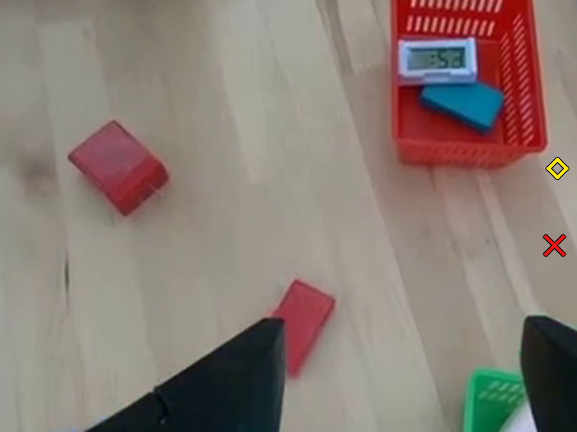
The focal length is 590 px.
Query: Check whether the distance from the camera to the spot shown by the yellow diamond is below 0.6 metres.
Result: Yes.
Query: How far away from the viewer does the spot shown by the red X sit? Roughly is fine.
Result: I'd say 0.44 metres.
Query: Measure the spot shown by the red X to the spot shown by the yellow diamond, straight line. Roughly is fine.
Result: About 0.07 metres, straight-line.
